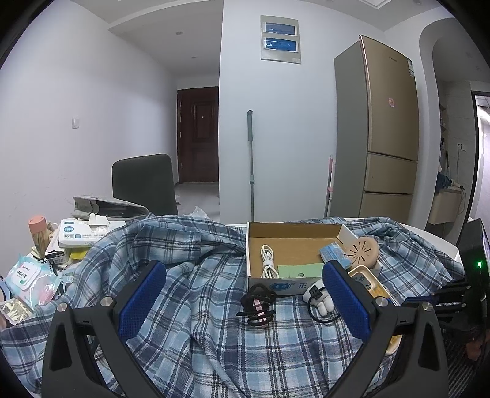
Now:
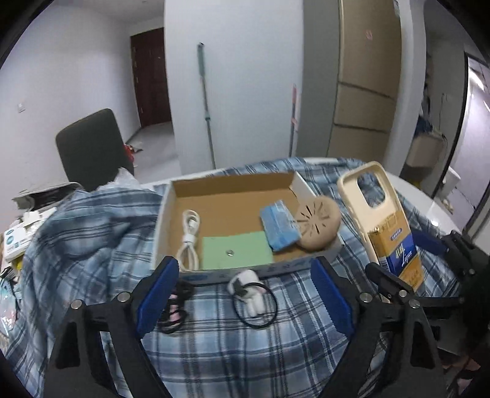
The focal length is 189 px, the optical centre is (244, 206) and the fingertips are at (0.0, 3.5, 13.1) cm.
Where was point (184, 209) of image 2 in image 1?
[260, 244]
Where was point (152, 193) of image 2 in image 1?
[231, 229]
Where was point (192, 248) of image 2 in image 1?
[273, 269]
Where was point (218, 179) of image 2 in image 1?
[284, 226]
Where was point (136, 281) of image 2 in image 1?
[219, 292]
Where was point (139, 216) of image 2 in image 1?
[224, 243]
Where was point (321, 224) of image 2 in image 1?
[366, 254]
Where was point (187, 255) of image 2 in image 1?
[269, 273]
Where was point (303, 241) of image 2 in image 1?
[353, 268]
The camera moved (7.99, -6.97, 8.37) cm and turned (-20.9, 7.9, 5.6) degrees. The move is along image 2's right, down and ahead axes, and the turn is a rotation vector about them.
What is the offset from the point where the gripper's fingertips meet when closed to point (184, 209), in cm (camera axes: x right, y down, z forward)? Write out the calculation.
In image 1: (260, 244)
Lens distortion: small
Without the rotation = (260, 244) rotated by (20.9, -7.9, -5.6) degrees = (234, 174)
Disparity in x = 234 - 184 = 50 px
Pixels from centre = 234 - 244 = -10 px
Depth = (focal length * move right - pixels from centre * move ahead) / disparity = (189 * 7.99 - (-10) * 8.37) / 50 = (1510.11 - (-83.7)) / 50 = 1593.81 / 50 = 31.9 cm
Right of the camera ≈ -10.6 cm
Down from the camera ≈ 0.5 cm
From the fingertips = (right, down, depth) - fingertips = (-10.6, 0.5, 31.9) - (0.0, 3.5, 13.1) = (-10.6, -3.0, 18.8) cm
Would closing now pinch that exact spot? no
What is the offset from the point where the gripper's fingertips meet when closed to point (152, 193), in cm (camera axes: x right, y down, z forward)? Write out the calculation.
In image 1: (231, 229)
Lens distortion: too large to triangulate
Estimated depth ≈ 30.9 cm
Right of the camera ≈ -16.7 cm
Down from the camera ≈ -2.5 cm
From the fingertips = (right, down, depth) - fingertips = (-16.7, -2.5, 30.9) - (0.0, 3.5, 13.1) = (-16.7, -6.0, 17.8) cm
Would closing now pinch that exact spot? no
